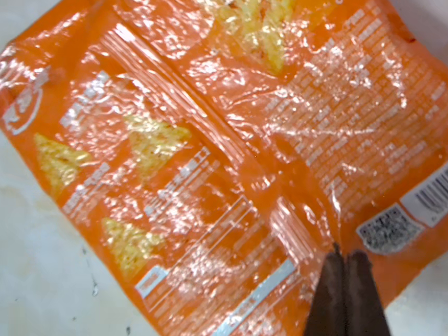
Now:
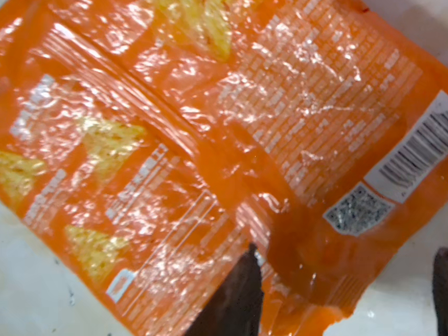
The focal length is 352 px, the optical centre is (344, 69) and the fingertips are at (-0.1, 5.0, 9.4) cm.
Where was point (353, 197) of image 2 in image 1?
[387, 217]
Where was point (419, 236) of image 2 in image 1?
[442, 260]
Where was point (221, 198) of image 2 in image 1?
[258, 205]
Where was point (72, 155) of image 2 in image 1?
[117, 150]
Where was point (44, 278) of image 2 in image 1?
[70, 265]
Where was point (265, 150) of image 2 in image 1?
[305, 163]
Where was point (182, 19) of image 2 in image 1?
[239, 31]
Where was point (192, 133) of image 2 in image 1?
[235, 139]
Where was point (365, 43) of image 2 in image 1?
[414, 74]
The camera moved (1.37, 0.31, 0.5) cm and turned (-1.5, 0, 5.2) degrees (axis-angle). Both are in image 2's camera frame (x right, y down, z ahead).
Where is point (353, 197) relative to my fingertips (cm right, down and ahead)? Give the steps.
Same point in image 1: (387, 217)
Lens distortion: small
Without the rotation = (387, 217) rotated by (1.5, 0, -5.2) degrees = (399, 202)
Parallax in x = 399 − 353 = 46 px
Pixels from centre = 399 − 344 = 55 px
Depth = (focal length × move right − pixels from centre × move ahead) ÷ parallax = (352 × 1.37 − 55 × 0.5) ÷ 46 = (482.24 − 27.5) ÷ 46 = 454.74 ÷ 46 = 9.9 cm
Right of the camera ≈ 0.2 cm
Down from the camera ≈ 3.4 cm
From the fingertips = (right, down, depth) − fingertips = (0.2, 3.4, 9.9) − (-0.1, 5.0, 9.4) = (0.3, -1.6, 0.5) cm
Between the fingers? maybe
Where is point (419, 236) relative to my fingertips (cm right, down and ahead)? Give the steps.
Same point in image 1: (442, 260)
Lens distortion: small
Without the rotation = (442, 260) rotated by (1.5, 0, -5.2) degrees = (457, 239)
Parallax in x = 457 − 419 = 38 px
Pixels from centre = 457 − 344 = 113 px
Depth = (focal length × move right − pixels from centre × move ahead) ÷ parallax = (352 × 1.37 − 113 × 0.5) ÷ 38 = (482.24 − 56.5) ÷ 38 = 425.74 ÷ 38 = 11.2 cm
Right of the camera ≈ 2.4 cm
Down from the camera ≈ 5.0 cm
From the fingertips = (right, down, depth) − fingertips = (2.4, 5.0, 11.2) − (-0.1, 5.0, 9.4) = (2.5, 0.0, 1.8) cm
Between the fingers? no
